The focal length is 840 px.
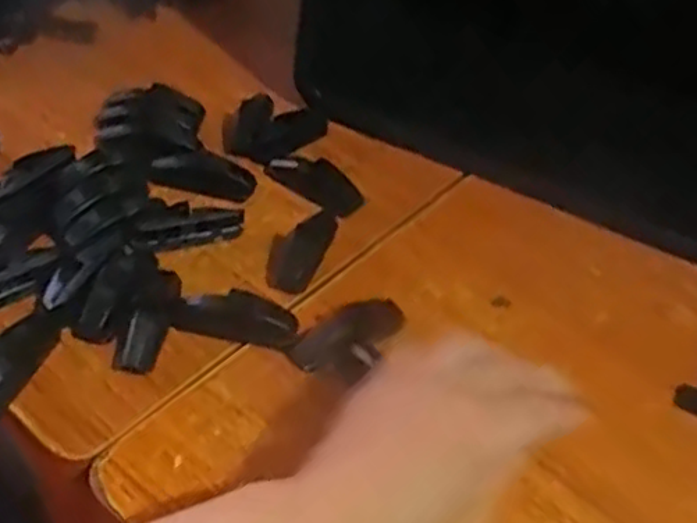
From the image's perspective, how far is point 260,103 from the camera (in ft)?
2.092

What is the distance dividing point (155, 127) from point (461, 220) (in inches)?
8.95

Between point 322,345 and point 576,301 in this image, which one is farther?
point 576,301

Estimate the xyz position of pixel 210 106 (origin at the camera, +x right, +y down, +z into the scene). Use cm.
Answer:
(-10.6, -11.9, 63.8)

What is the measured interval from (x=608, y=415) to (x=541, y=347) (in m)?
0.057

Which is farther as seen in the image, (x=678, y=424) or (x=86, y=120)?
(x=86, y=120)

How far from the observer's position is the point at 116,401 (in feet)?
1.458

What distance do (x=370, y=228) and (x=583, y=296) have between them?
0.147 meters

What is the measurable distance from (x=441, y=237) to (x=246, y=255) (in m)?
0.136

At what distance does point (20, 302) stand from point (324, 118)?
0.906ft

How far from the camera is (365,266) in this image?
0.547 m

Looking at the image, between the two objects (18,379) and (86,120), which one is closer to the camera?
(18,379)

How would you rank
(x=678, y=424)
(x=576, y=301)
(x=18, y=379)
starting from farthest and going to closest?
(x=576, y=301), (x=678, y=424), (x=18, y=379)

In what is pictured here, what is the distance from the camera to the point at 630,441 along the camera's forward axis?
0.482 meters

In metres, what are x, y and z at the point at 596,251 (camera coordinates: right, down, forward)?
(0.171, -0.007, 0.589)

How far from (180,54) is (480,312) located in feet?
1.113

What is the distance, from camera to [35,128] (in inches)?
23.60

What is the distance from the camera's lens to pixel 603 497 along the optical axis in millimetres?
451

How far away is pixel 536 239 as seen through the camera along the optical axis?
1.938 ft

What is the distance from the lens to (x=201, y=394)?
0.451 m

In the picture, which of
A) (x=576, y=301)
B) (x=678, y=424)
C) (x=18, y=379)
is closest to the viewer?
(x=18, y=379)

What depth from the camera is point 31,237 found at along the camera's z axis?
49.8 centimetres

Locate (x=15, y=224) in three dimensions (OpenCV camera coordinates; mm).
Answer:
(-204, -23, 504)
